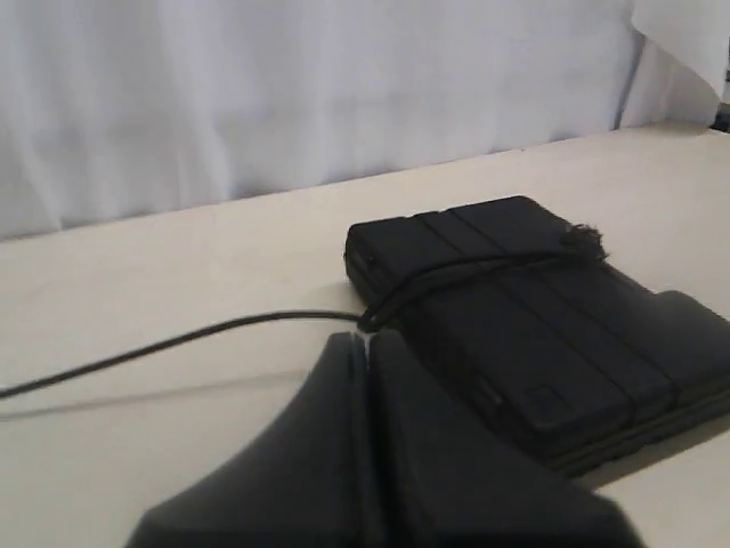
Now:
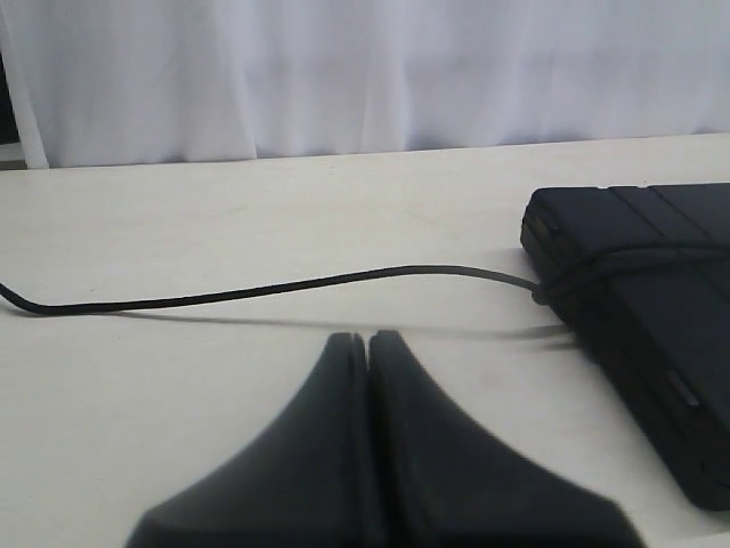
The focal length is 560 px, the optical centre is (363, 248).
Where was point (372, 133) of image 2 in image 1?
[190, 187]
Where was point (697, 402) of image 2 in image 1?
[501, 400]
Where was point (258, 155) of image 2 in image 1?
[63, 226]
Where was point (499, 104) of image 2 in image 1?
[312, 146]
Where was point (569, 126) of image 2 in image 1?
[380, 159]
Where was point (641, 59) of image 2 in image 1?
[430, 95]
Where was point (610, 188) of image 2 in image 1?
[415, 216]
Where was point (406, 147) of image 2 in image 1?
[229, 196]
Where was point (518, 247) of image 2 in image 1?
[344, 280]
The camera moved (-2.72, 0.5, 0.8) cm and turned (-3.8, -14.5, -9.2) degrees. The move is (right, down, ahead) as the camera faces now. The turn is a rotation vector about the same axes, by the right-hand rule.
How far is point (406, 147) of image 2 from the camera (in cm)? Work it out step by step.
In image 1: (229, 196)
Lens distortion: small
With the camera's turn undone = (229, 196) rotated by (3.8, 14.5, 9.2) degrees = (385, 151)
Shift in x = 385 − 406 = -21 px
Pixels from centre = 385 − 363 = 22 px
Depth = (focal length × move right − pixels from centre × move ahead) ÷ shift = (560 × (-2.72) − 22 × 0.8) ÷ (-21) = (-1523.2 − 17.6) ÷ (-21) = -1540.8 ÷ (-21) = 73.4 cm
